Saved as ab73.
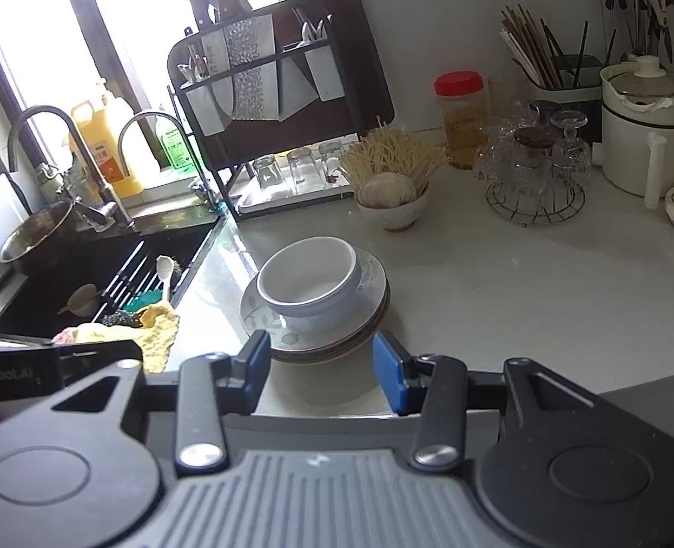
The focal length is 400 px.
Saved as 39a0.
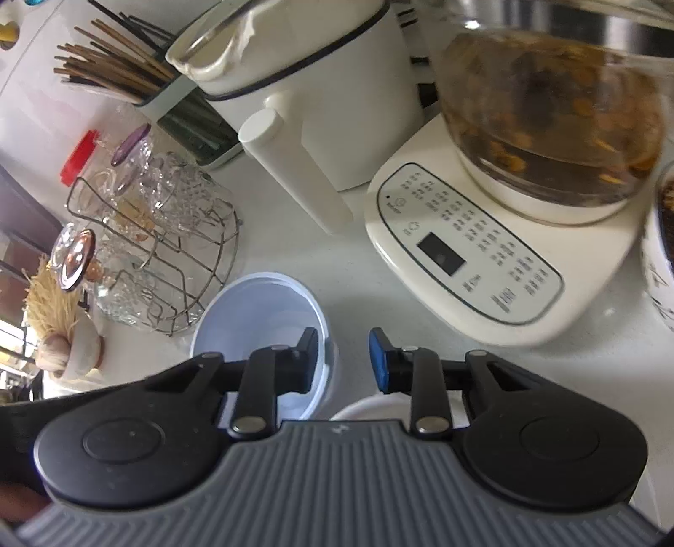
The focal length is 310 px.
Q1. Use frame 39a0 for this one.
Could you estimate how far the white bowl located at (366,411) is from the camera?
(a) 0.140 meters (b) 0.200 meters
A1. (a) 0.140 meters

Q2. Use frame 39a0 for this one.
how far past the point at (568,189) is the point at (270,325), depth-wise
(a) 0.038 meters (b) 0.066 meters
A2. (b) 0.066 meters

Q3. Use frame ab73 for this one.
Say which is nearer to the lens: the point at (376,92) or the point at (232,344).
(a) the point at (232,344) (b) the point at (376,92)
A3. (a) the point at (232,344)

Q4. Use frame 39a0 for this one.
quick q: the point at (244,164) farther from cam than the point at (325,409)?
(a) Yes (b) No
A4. (a) Yes

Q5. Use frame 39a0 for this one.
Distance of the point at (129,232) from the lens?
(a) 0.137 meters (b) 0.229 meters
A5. (b) 0.229 meters

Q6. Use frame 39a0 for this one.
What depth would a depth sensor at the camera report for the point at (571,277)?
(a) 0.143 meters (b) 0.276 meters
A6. (a) 0.143 meters

